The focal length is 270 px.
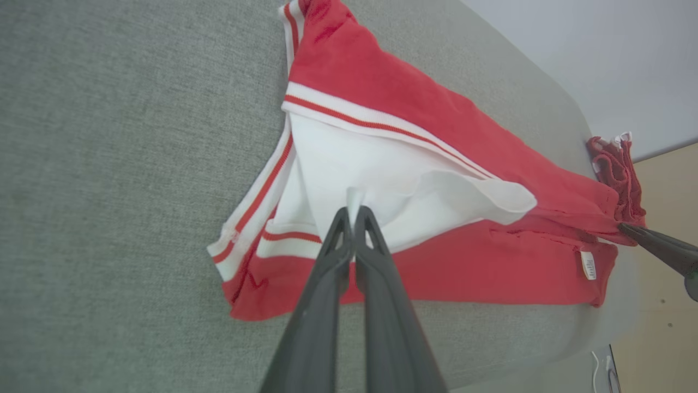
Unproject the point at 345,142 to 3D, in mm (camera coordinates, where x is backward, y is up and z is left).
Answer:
(-162, 40, 3)

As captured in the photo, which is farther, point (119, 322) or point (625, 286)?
point (625, 286)

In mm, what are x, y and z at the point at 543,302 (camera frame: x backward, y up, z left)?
(-255, -93, -191)

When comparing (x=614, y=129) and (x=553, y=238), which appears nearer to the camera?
(x=553, y=238)

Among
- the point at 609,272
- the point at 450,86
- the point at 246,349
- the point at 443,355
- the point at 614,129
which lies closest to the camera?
the point at 246,349

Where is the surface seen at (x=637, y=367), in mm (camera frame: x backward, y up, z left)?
(-934, -613, -1101)

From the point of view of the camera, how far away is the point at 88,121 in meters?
0.109

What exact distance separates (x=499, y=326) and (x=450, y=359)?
6.6 centimetres

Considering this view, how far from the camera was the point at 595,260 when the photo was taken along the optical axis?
303mm

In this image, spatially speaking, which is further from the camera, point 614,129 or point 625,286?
point 614,129

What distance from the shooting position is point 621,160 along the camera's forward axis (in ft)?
1.349

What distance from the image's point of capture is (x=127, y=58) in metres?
0.121

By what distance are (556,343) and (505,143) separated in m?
0.215

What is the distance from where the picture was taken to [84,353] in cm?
9.9

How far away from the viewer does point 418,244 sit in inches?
6.96

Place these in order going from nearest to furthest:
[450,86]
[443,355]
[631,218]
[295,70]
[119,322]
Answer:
[119,322] → [295,70] → [443,355] → [450,86] → [631,218]

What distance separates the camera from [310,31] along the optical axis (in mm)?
155

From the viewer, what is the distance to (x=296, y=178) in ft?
0.475

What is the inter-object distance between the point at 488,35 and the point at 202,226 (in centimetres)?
43.7

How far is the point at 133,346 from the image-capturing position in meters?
0.107

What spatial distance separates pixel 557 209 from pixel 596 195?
0.108m

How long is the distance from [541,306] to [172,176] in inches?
13.12

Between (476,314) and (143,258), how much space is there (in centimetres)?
22.7
